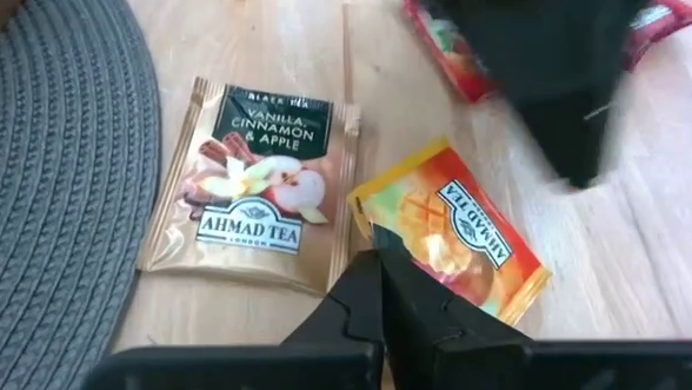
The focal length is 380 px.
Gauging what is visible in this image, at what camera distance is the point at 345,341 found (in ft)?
0.19

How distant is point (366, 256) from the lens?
100mm

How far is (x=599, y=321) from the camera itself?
0.432 ft

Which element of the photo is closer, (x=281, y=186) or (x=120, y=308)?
(x=120, y=308)

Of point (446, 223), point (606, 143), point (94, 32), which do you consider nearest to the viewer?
point (606, 143)

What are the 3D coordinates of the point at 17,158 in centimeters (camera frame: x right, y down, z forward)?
(-11.1, -1.2, 12.5)

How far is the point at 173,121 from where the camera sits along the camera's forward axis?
0.14 metres

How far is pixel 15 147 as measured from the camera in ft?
0.41

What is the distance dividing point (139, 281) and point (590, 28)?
0.471 ft

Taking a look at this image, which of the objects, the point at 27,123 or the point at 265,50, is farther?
the point at 265,50

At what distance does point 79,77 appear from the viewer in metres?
0.14

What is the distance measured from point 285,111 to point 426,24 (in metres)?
0.09

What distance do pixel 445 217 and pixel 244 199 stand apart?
68mm

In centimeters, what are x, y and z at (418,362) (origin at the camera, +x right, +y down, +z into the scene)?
(1.3, 3.0, 7.0)

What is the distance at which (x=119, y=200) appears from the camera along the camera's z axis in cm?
12.4

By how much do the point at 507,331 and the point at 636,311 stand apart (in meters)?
0.11

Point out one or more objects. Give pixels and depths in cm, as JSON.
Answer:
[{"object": "orange-yellow tea sachet", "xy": [453, 238], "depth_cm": 12.7}, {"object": "tan sachet", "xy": [259, 189], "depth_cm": 13.1}, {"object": "grey woven mat", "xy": [41, 177], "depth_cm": 12.3}]

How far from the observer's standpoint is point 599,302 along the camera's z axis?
135 mm
